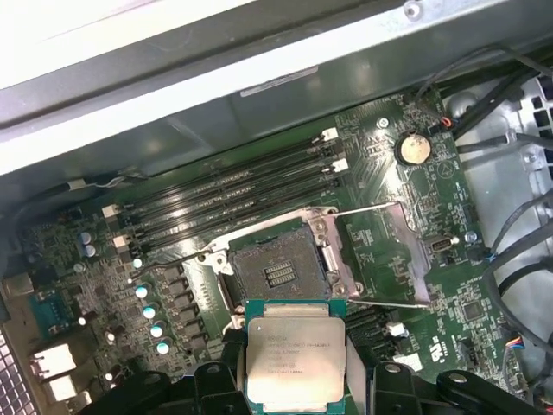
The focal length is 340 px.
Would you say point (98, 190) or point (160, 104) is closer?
point (160, 104)

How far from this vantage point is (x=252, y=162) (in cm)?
23.2

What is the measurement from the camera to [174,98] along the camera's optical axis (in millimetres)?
83

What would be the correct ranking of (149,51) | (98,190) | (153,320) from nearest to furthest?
1. (149,51)
2. (98,190)
3. (153,320)

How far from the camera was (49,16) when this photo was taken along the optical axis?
23.8cm

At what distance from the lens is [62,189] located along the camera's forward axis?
183 mm

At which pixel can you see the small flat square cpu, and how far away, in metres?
(295, 358), 0.144 metres

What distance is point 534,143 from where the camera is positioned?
0.806 ft

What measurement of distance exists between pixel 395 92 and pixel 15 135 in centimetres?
21.7

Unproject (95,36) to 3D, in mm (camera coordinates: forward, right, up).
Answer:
(242, -129, 125)

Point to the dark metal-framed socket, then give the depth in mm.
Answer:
[281,269], 237 mm

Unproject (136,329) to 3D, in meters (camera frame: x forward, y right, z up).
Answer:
(0.240, -0.099, -0.084)

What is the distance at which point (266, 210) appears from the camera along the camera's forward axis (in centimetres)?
23.5

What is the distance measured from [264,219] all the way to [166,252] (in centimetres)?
7.2

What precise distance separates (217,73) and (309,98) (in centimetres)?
9.8

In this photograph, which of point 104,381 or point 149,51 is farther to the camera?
point 104,381

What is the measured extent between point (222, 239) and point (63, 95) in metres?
0.162

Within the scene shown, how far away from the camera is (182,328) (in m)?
0.241

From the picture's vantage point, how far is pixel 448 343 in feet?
0.809
